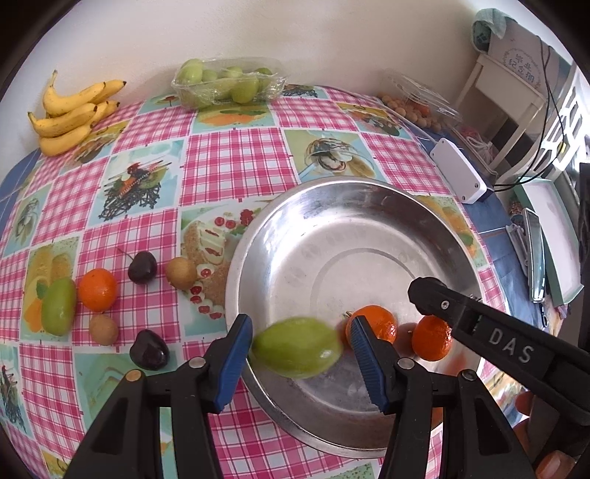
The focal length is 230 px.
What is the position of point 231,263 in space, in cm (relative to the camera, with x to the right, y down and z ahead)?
(-4.4, 0.3, 14.4)

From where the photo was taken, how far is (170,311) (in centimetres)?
15.2

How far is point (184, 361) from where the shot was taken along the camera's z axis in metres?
0.138

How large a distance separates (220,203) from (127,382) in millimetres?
177

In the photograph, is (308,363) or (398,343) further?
(398,343)

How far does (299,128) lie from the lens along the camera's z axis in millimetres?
277

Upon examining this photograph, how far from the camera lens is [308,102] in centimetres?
33.4

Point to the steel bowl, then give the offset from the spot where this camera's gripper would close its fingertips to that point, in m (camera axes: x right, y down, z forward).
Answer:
(332, 206), offset (0.031, -0.084, 0.075)

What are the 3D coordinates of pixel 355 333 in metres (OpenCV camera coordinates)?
(0.028, 0.036, 0.106)

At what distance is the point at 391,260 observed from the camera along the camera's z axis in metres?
0.207

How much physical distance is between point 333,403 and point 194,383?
11.8 centimetres

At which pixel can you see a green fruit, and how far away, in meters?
(297, 346), 0.096 meters

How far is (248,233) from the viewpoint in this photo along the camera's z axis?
15.6 centimetres

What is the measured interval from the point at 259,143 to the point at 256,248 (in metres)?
0.164

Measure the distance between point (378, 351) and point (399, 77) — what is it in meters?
0.514

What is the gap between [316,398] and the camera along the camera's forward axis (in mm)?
142

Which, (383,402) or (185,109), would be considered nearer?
(383,402)

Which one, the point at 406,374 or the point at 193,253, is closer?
the point at 406,374

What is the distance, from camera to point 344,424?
0.127 meters

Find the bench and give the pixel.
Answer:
(514,81)
